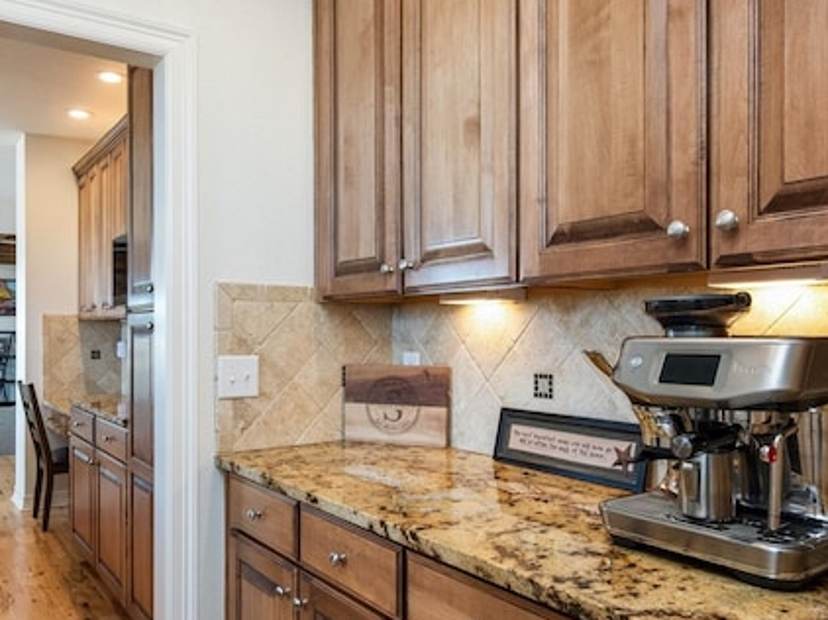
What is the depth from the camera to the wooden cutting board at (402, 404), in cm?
208.2
